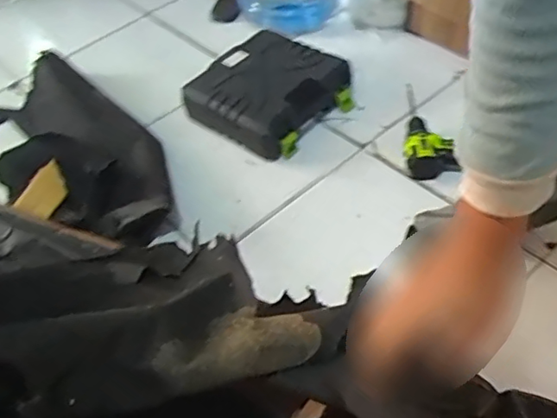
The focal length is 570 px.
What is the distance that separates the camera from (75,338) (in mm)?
539

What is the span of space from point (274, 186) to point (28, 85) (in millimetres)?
610

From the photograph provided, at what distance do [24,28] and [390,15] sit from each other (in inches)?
40.05

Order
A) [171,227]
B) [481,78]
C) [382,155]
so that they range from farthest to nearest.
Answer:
1. [382,155]
2. [171,227]
3. [481,78]

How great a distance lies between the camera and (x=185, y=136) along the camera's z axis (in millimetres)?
1153

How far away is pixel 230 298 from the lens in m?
0.68

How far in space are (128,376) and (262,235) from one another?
1.614 ft

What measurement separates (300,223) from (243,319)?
427 mm

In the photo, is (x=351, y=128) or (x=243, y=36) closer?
(x=351, y=128)

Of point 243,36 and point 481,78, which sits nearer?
point 481,78

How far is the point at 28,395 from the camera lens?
1.734 feet

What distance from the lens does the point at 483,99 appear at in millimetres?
413

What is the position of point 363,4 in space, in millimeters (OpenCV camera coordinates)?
(205, -497, 1403)

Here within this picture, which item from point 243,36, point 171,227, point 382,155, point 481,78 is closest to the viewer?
point 481,78

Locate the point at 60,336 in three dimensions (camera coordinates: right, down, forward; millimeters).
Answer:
(-207, 121, 535)

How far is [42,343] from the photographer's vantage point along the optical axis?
1.729ft

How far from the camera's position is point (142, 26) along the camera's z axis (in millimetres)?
1455

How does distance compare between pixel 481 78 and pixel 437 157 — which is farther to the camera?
pixel 437 157

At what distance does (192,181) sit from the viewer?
106.0cm

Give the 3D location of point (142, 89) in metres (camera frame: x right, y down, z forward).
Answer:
(-0.328, -0.289, 1.372)

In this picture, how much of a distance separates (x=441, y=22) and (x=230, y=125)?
0.55m

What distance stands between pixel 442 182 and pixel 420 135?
10.2cm

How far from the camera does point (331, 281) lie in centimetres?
95.9
